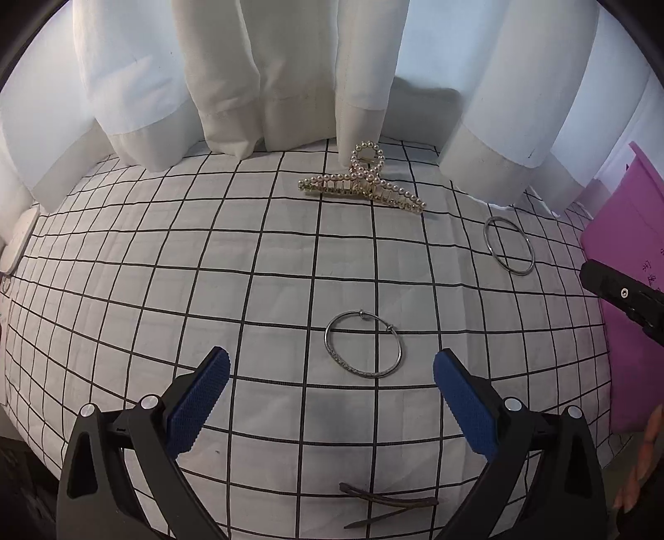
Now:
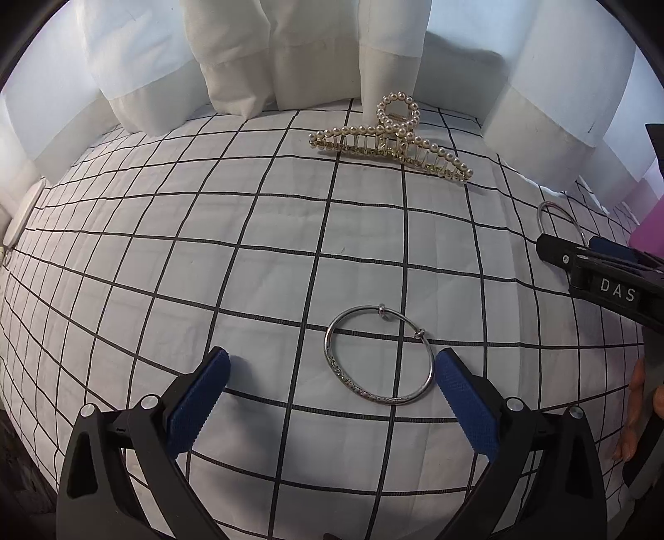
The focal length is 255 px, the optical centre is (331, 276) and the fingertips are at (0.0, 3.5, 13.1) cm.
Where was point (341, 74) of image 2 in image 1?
[319, 120]
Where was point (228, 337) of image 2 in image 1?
[254, 341]
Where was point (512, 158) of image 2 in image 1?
[463, 183]
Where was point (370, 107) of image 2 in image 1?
[344, 150]
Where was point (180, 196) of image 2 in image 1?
[194, 232]
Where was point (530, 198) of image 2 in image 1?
[479, 216]
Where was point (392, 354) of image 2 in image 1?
[371, 343]
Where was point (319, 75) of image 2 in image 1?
[302, 122]
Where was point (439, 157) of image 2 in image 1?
[400, 195]
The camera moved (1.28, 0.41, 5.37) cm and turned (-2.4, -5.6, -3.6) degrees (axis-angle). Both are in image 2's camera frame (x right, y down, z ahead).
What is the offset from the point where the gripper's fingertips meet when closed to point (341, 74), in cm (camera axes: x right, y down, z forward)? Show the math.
In image 1: (319, 120)
Lens distortion: too large to triangulate
Depth ≈ 17.8 cm
Right of the camera ≈ 0.9 cm
Down from the camera ≈ -18.4 cm
Offset = (right, down, depth) - fingertips = (0.9, -18.4, 17.8) - (0.0, 3.5, 13.1) = (0.9, -21.9, 4.7) cm
Would closing now pinch that exact spot? no
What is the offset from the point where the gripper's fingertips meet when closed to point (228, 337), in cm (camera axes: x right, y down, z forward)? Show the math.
In image 1: (254, 341)
Lens distortion: small
With the camera's turn undone = (254, 341) rotated by (2.4, 5.6, 3.6) degrees = (278, 324)
Shift in x = 278 - 228 = 50 px
Pixels from centre = 278 - 331 = -53 px
Depth = (focal length * move right - pixels from centre * move ahead) / shift = (255 * 1.28 - (-53) * 5.37) / 50 = (326.4 - (-284.61)) / 50 = 611.01 / 50 = 12.2 cm
Right of the camera ≈ -5.3 cm
Down from the camera ≈ 3.2 cm
Offset = (right, down, depth) - fingertips = (-5.3, 3.2, 12.2) - (0.0, 3.5, 13.1) = (-5.3, -0.3, -0.9) cm
Would closing now pinch that exact spot? no
